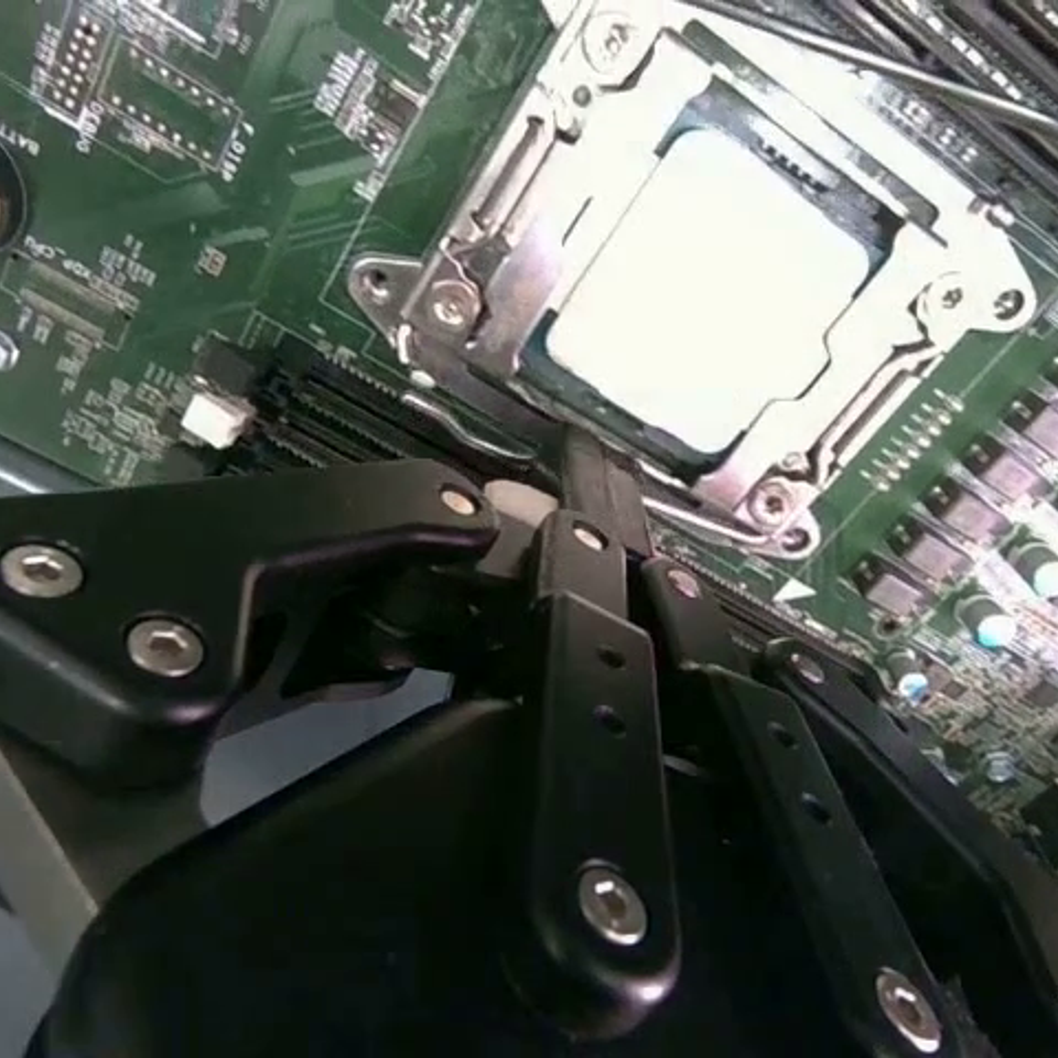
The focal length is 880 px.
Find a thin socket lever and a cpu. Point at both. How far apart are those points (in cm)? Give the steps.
Thin socket lever: pixel (1006, 109), depth ≈ 13.6 cm
Cpu: pixel (708, 287), depth ≈ 14.4 cm
Difference across the image ≈ 5.3 cm
Depth difference = 14.4 - 13.6 = 0.8 cm
Total distance = sqrt(difference across the image^2 + depth difference^2) = sqrt(5.3^2 + 0.8^2) = 5.4 cm
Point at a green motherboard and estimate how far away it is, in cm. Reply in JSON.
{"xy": [148, 241], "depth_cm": 14.8}
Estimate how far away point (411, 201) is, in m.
0.145
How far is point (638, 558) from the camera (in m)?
0.129
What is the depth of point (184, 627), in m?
0.074
